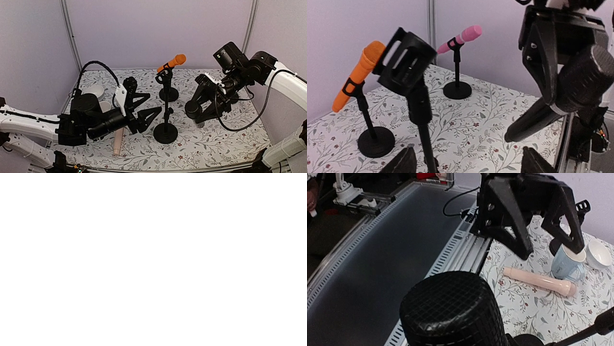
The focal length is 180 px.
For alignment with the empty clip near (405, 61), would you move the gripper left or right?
left

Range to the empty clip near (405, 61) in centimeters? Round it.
13

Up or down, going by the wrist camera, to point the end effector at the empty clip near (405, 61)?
up

